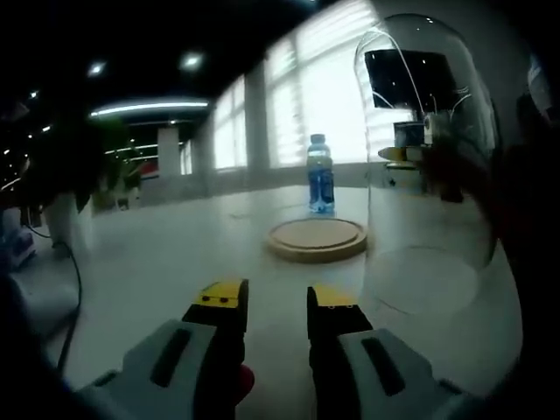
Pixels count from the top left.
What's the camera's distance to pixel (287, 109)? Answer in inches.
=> 80.1 in.
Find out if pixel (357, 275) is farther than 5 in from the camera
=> Yes.
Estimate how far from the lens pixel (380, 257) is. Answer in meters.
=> 0.226 m.
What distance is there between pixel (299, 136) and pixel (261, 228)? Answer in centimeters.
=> 175.5 cm.
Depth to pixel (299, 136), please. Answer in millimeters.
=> 1968 mm.
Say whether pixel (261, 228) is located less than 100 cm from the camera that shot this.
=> Yes.
